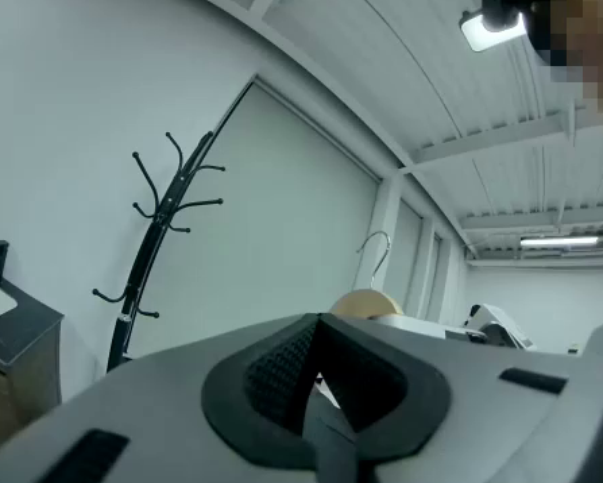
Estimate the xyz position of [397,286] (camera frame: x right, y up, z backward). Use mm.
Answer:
(1081, -533, -2166)

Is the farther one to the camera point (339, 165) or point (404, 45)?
point (339, 165)

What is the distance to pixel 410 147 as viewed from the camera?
1768 millimetres

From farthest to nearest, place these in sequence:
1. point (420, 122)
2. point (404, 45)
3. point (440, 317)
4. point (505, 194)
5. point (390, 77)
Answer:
point (440, 317) > point (505, 194) > point (420, 122) > point (390, 77) > point (404, 45)

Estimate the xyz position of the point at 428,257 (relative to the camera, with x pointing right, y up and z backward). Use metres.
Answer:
(1.585, -0.222, -2.290)

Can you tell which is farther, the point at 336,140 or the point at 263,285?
the point at 336,140

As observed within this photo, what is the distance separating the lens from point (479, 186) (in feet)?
6.160

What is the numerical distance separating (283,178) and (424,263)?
2028 millimetres

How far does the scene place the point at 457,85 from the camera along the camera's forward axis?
0.976 meters

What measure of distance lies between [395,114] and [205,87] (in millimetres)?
1505

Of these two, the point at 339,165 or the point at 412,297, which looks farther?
the point at 412,297

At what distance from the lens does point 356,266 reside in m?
1.800

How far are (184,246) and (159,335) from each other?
1.705 feet

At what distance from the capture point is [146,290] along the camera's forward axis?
0.957 metres

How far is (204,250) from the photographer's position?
112.3 centimetres

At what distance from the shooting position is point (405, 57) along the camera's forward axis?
0.957m

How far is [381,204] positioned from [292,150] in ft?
3.385

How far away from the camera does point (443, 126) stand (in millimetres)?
1385

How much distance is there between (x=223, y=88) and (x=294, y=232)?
1.044m

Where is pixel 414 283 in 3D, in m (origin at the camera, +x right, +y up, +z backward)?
(1.388, -0.551, -2.292)

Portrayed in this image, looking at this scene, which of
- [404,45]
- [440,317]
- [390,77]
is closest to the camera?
[404,45]

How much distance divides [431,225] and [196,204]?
2.699 meters

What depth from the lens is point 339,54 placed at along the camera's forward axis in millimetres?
1107
